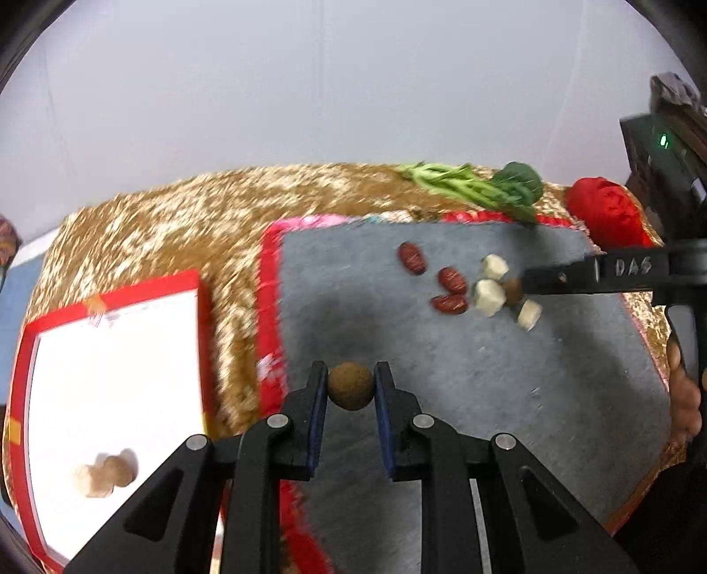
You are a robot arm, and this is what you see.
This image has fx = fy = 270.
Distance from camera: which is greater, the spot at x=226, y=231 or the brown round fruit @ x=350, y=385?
the spot at x=226, y=231
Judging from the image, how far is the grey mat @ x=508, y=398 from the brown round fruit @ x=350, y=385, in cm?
14.0 cm
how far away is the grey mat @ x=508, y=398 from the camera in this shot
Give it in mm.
168 mm
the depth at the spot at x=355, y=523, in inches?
4.4 in
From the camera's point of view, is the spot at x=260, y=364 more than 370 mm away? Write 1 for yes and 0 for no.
0
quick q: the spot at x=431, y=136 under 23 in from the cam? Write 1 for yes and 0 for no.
1
